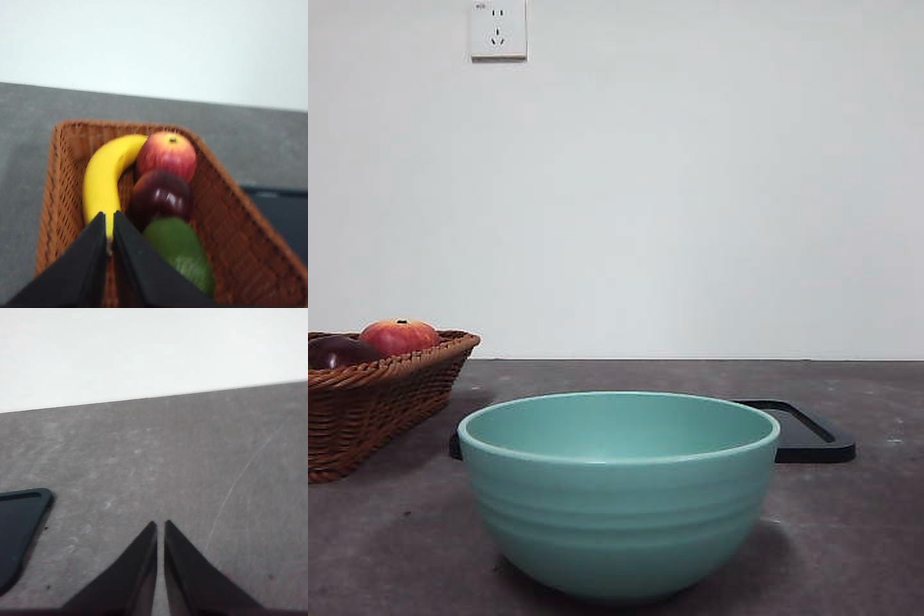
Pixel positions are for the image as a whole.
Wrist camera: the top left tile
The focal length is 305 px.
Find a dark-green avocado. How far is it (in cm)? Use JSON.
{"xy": [180, 250], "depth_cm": 22.1}
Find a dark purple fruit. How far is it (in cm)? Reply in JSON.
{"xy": [161, 195], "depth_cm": 28.9}
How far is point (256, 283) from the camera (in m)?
0.245
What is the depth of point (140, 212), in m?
0.295
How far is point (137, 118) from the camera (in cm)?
62.2
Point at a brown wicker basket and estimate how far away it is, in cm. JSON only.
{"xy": [61, 186], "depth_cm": 28.4}
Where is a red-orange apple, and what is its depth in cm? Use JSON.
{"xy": [166, 155], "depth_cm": 33.8}
